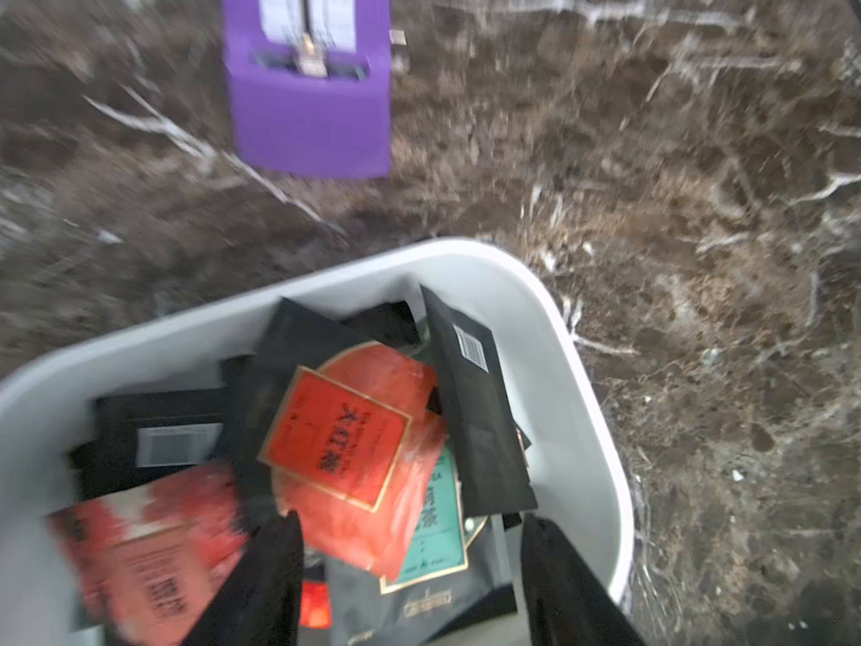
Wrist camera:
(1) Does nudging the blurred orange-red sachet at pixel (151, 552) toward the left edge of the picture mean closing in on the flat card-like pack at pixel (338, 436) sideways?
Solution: No.
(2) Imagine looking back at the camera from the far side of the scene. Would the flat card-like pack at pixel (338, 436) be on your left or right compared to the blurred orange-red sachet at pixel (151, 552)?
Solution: Left.
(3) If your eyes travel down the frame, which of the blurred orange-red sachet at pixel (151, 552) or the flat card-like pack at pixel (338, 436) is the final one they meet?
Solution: The blurred orange-red sachet.
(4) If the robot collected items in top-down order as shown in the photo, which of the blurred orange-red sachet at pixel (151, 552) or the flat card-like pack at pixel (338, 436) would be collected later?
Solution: The blurred orange-red sachet.
